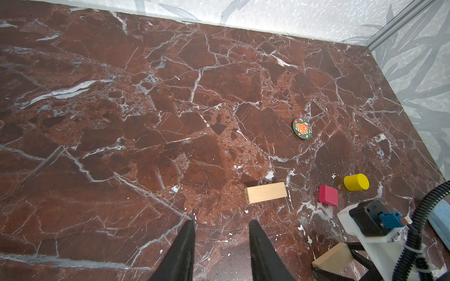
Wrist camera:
Which of the magenta cube @ (327,192) or the yellow cylinder @ (355,182) is nearest the gripper's fingertips? Answer: The magenta cube
Do we move right or left to line up with the round badge @ (300,125)? Answer: Right
Range to the round badge @ (300,125)? Answer: Approximately 14.1 inches
